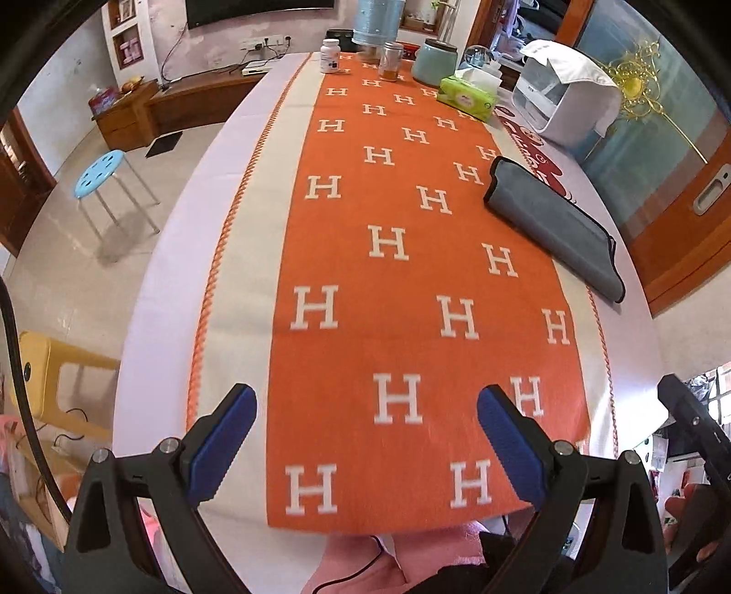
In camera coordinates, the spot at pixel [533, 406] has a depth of 25.7cm.
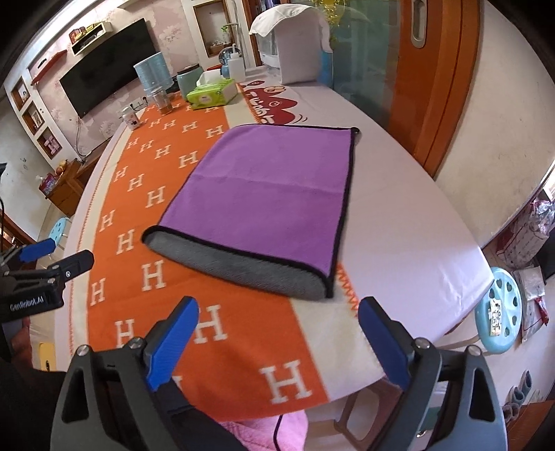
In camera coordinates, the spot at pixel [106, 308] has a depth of 26.1cm.
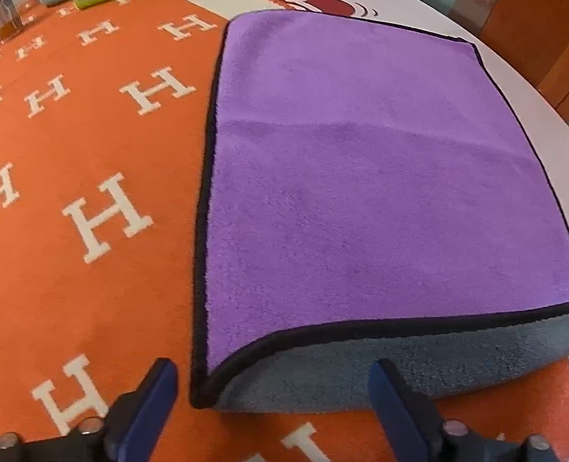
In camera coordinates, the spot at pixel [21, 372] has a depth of 11.6cm.
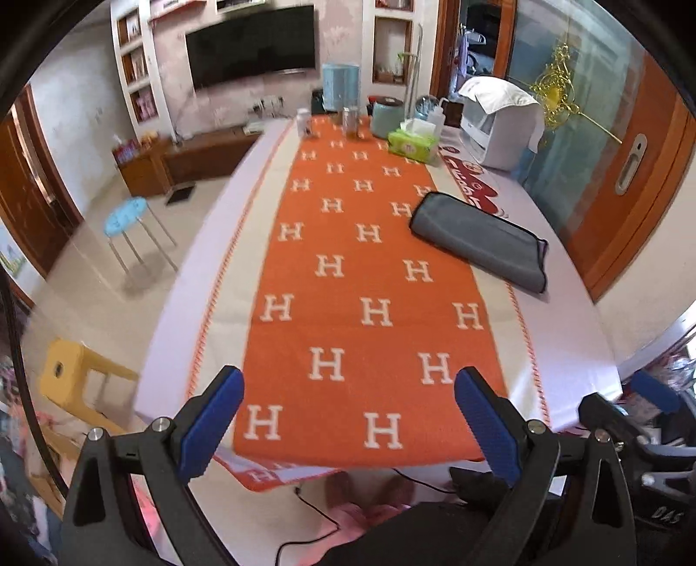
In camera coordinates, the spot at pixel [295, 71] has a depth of 158.0cm.
